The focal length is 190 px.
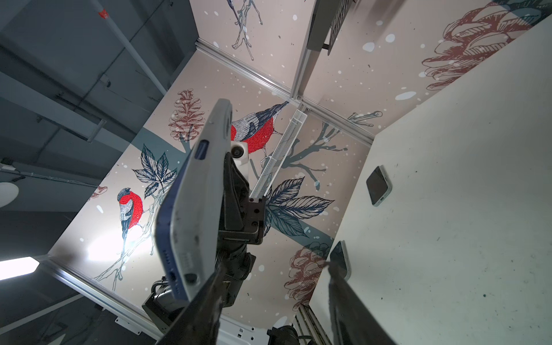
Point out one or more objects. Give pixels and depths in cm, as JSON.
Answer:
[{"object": "held phone", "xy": [379, 186], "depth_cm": 60.1}]

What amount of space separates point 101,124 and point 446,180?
2.925 metres

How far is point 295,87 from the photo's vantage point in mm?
833

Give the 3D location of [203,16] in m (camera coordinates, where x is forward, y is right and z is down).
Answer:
(0.805, -0.299, -0.597)

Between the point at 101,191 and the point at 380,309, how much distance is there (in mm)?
1010

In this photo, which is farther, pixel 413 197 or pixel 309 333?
pixel 309 333

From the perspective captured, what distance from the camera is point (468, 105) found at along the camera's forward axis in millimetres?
429

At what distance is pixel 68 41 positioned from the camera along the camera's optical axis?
204.6 cm

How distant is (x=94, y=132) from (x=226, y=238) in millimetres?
2747

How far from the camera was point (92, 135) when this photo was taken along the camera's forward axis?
211.5 centimetres

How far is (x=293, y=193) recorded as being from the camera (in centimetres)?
85.3

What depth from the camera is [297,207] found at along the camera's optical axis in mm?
842

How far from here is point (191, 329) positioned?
6.2cm

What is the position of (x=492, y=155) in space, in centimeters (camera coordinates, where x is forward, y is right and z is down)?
(32.7, 36.6, -2.3)

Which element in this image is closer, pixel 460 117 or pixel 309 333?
pixel 460 117

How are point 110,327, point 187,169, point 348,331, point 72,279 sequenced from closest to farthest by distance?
point 348,331 → point 187,169 → point 72,279 → point 110,327

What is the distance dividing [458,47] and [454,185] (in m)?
0.341

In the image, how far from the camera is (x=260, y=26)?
0.712 metres
